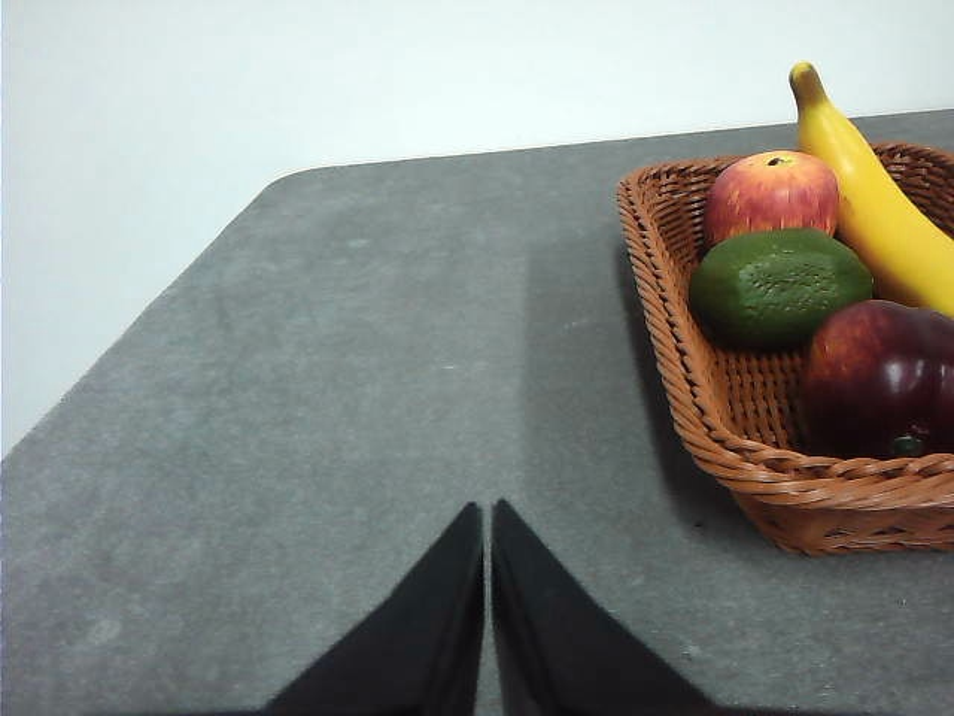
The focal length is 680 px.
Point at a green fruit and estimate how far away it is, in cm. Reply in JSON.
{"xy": [766, 287], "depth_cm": 30.8}
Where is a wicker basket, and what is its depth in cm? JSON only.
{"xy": [813, 503], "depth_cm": 19.6}
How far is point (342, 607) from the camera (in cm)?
24.8
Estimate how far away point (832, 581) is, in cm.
23.6
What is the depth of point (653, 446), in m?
0.302
